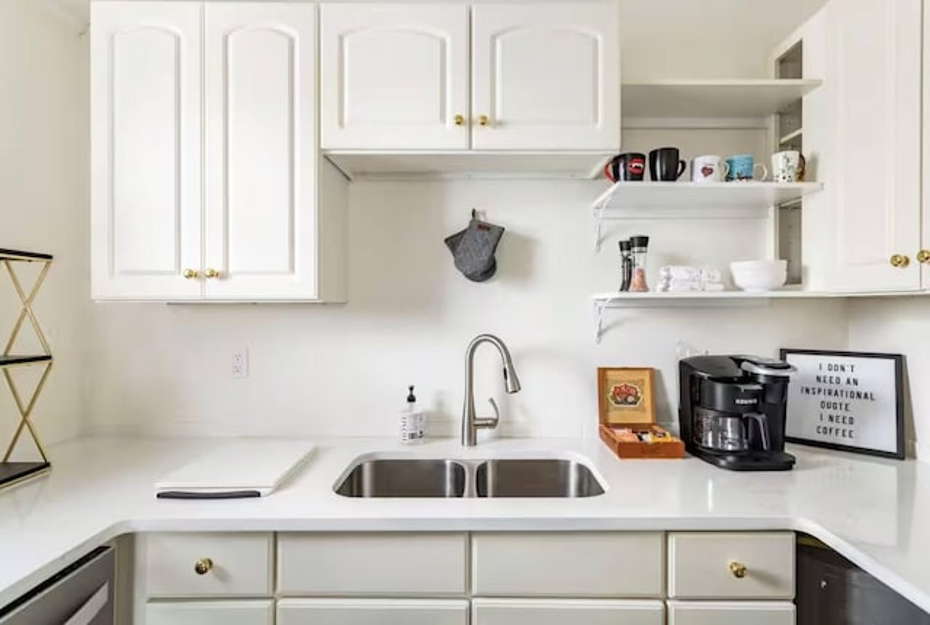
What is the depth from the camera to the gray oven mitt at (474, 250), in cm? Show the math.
Edges: (474, 218), (474, 282)
True size across the view ~ 22.7 cm
Size in pixels = 282 - 218 = 64 px
Focal length ~ 520 px
Distance = focal length * true size / size in pixels = 520 * 22.7 / 64 = 184.4 cm
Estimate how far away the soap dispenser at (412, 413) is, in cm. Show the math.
Edges: (412, 384), (412, 442)
True size across the view ~ 20.1 cm
Size in pixels = 442 - 384 = 58 px
Distance = focal length * true size / size in pixels = 520 * 20.1 / 58 = 180.2 cm
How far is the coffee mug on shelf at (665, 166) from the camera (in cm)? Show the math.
Edges: (648, 164), (686, 164)
True size across the view ~ 11.7 cm
Size in pixels = 686 - 648 = 38 px
Distance = focal length * true size / size in pixels = 520 * 11.7 / 38 = 160.1 cm
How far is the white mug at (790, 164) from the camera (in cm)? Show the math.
Edges: (770, 166), (805, 166)
True size across the view ~ 10.7 cm
Size in pixels = 805 - 770 = 35 px
Distance = focal length * true size / size in pixels = 520 * 10.7 / 35 = 159.0 cm
